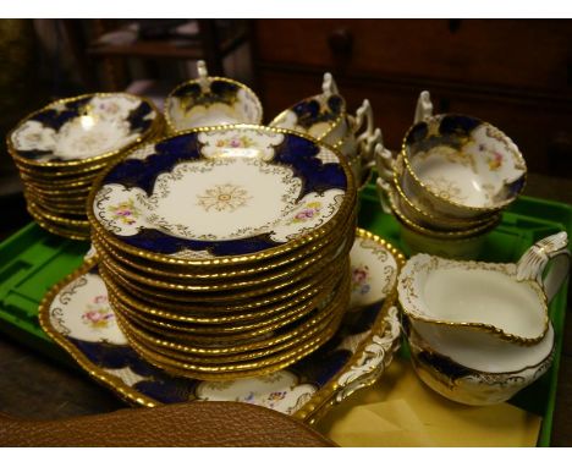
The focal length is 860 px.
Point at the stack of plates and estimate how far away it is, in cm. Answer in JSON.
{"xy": [225, 247], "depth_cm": 53.0}
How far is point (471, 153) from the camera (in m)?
0.72
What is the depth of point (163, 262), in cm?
51.9
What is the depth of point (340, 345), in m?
0.61
